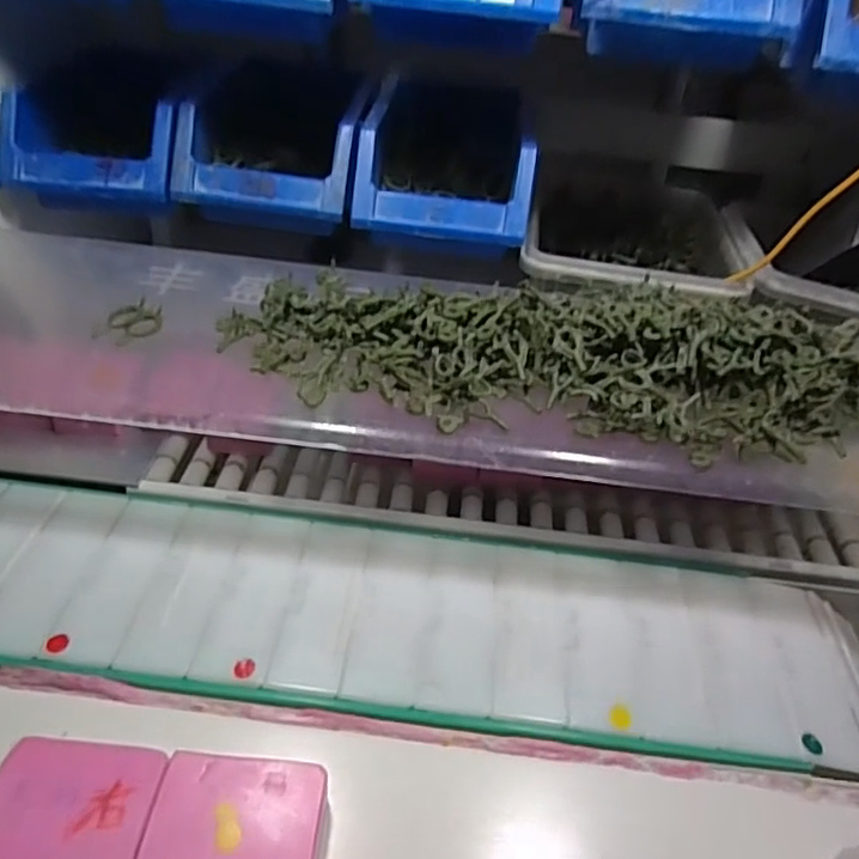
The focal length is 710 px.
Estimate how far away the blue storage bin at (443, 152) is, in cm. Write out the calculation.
Edge pixels: (356, 151), (535, 173)
Real size ≈ 13.8 cm
Apparent size = sqrt((535 - 356)^2 + (173 - 151)^2) = 180 px
Distance from the camera = focal length * real size / apparent size = 710 * 13.8 / 180 = 54.4 cm
